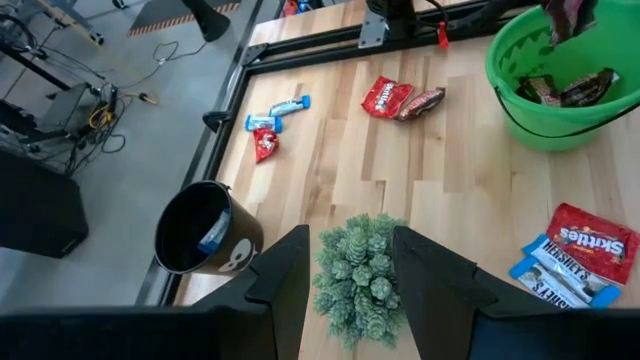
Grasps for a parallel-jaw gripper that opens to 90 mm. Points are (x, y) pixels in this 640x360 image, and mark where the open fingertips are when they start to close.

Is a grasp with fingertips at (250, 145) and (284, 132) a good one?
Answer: Yes

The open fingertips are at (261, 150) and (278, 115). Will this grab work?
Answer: No

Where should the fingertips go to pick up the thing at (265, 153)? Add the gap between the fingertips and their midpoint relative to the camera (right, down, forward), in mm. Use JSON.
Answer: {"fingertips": [[253, 143], [287, 122]], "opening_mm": 83, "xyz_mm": [-108, -103, 663]}

